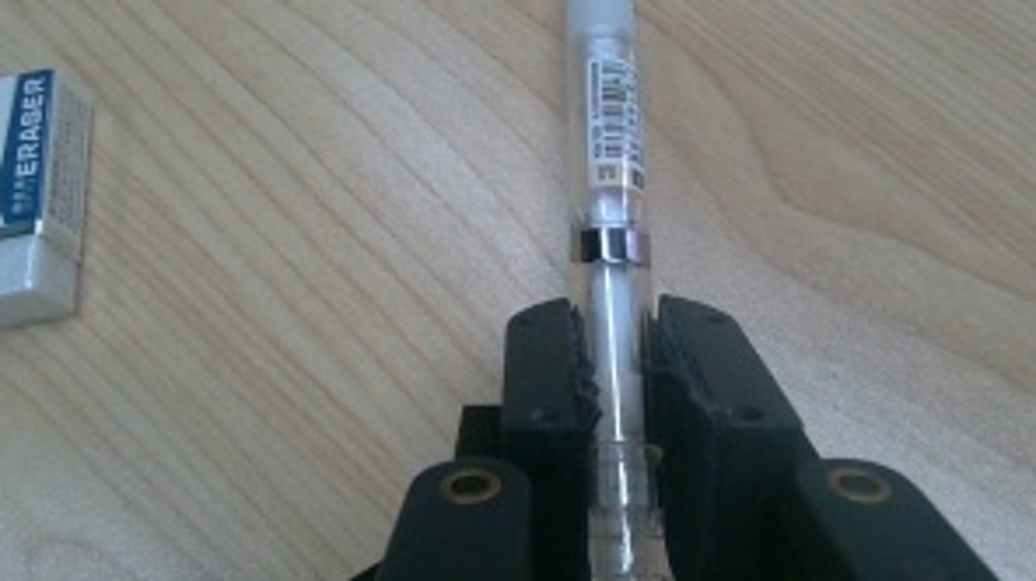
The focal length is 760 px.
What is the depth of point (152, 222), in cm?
13.2
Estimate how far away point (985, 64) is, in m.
0.130
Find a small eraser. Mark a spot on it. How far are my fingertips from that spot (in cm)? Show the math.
Where the fingertips would meet: at (608, 362), depth ≈ 11.2 cm
Small eraser: at (22, 131), depth ≈ 12.7 cm
Ahead = object depth - fingertip depth = 12.7 - 11.2 = 1.5 cm
Right of the fingertips ≈ -9.7 cm
Down from the fingertips ≈ -3.8 cm
Distance = sqrt(ahead^2 + right^2 + down^2) = sqrt(1.5^2 + (-9.7)^2 + (-3.8)^2) = 10.5 cm
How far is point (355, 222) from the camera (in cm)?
12.9
